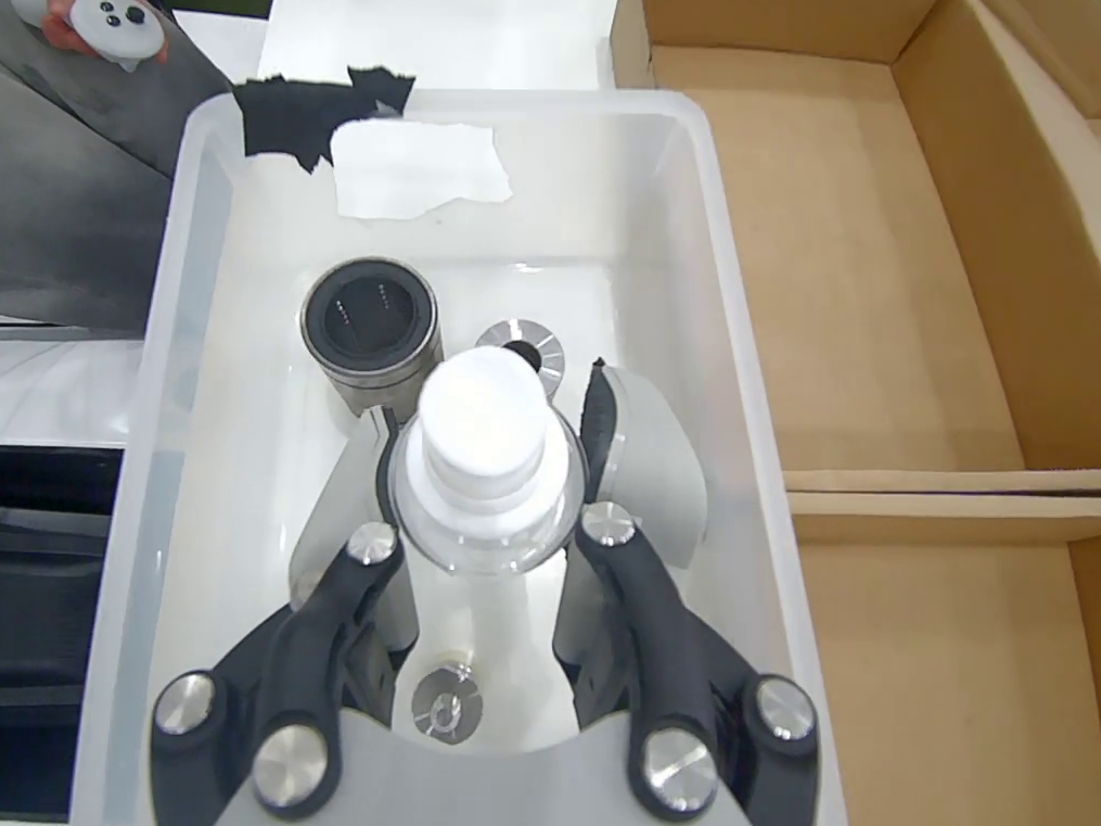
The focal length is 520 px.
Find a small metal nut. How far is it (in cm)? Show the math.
Location: (448, 709)
Endpoints: (423, 677), (476, 728)
Apparent size = √((476 - 423)² + (728 - 677)²) = 74 px
Physical size ≈ 3.0 cm
Depth = focal length · physical size / apparent size = 520 · 3.0 / 74 = 21.1 cm
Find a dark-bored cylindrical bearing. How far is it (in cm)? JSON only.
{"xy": [368, 325], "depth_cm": 22.8}
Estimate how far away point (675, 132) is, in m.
0.203
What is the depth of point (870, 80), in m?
0.343
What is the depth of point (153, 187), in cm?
48.4
